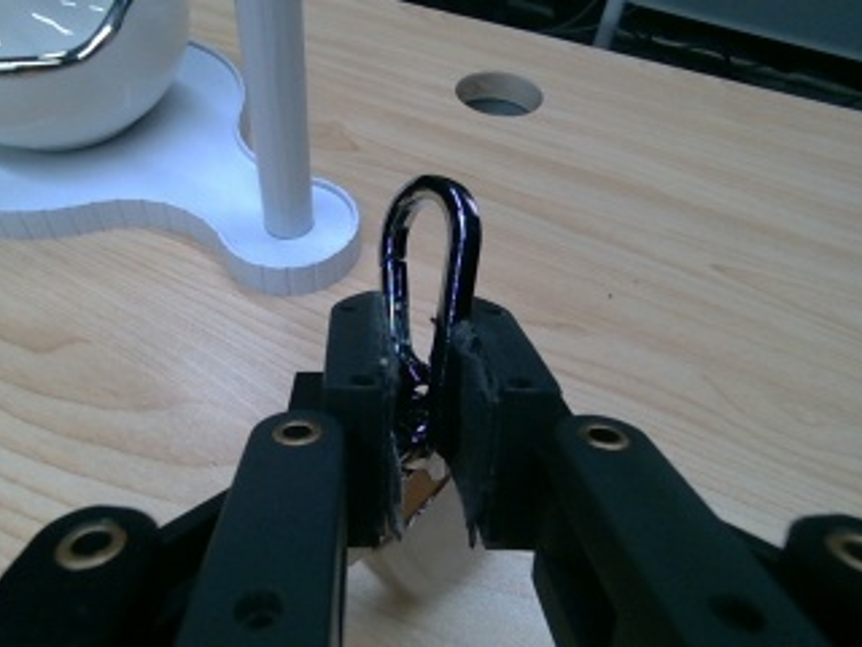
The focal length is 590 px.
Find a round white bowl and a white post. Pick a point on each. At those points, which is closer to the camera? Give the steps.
Round white bowl: at (39, 74), depth ≈ 21.5 cm
White post: at (270, 33), depth ≈ 17.9 cm
Compare the depths: 17.9 < 21.5
Answer: white post
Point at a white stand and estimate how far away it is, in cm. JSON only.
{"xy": [168, 179], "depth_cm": 25.9}
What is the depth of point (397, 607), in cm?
16.1
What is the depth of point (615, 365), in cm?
21.5
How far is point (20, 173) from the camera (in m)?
0.261
